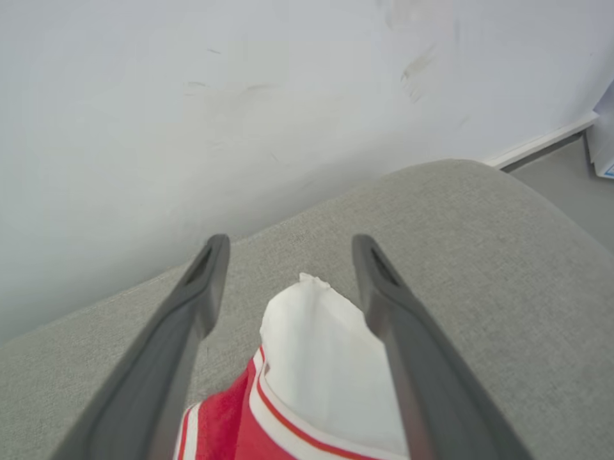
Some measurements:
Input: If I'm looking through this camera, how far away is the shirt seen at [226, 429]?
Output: The camera is 18.5cm from the shirt seen at [226, 429].
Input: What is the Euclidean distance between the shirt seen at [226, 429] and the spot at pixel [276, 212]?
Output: Approximately 32.9cm.
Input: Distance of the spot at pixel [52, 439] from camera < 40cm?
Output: Yes.
